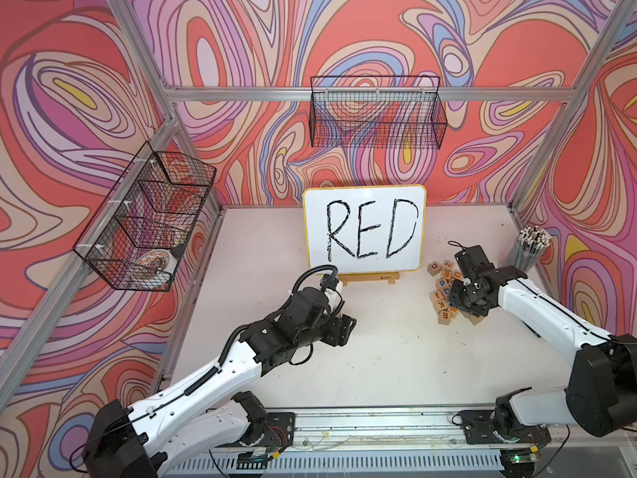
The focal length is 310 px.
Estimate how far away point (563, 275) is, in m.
0.99
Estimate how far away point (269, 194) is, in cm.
122.0
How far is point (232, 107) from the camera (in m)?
0.96
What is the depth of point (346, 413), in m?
0.78
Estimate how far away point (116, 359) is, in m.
0.74
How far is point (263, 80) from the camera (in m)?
0.91
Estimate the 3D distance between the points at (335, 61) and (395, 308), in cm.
73.7
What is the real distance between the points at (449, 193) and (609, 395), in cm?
89.5
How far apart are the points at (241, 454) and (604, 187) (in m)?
1.12
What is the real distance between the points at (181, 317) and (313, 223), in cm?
52.1
